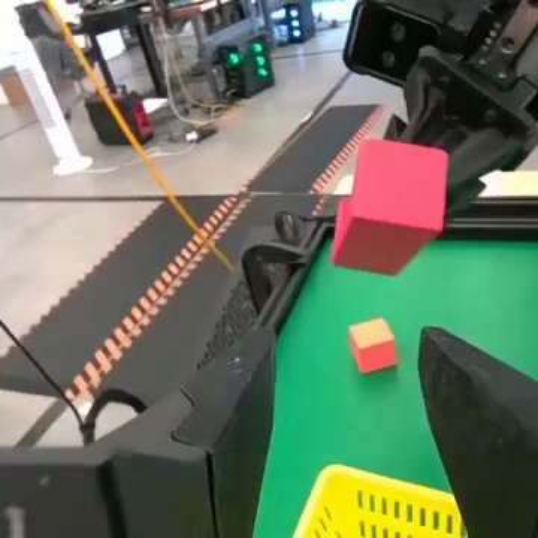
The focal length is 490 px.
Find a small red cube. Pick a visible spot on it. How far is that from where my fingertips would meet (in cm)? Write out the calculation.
Where the fingertips would meet: pixel (347, 358), depth ≈ 11.0 cm
Small red cube: pixel (372, 344), depth ≈ 38.7 cm
Forward = object depth - fingertip depth = 38.7 - 11.0 = 27.7 cm
Right of the fingertips ≈ 4.6 cm
Down from the fingertips ≈ 3.7 cm
Straight-line distance = sqrt(forward^2 + right^2 + down^2) = sqrt(27.7^2 + 4.6^2 + 3.7^2) = 28.3 cm
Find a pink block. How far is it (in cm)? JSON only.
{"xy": [390, 205], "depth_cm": 15.7}
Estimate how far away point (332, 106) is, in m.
3.764
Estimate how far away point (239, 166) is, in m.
3.102
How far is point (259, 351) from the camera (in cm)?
9.2
